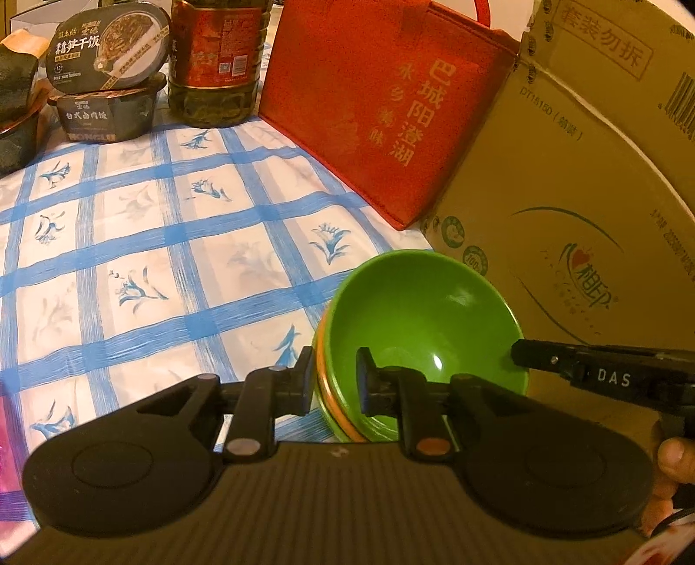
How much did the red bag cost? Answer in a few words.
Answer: Can't tell from the photo.
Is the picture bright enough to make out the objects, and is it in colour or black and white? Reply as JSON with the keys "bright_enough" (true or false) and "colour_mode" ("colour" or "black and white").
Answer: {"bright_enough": true, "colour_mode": "colour"}
What distance is the green bowl @ <421, 330> from the camera at? Reply in plain English.
Answer: It's 23.6 centimetres away.
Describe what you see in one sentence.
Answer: Your black gripper is around the edge of some nested bowls, the inside of which is green, on a blue and white checked tablecloth, with a red bag, a cardboard box, a large jar and packaged food containers behind them.
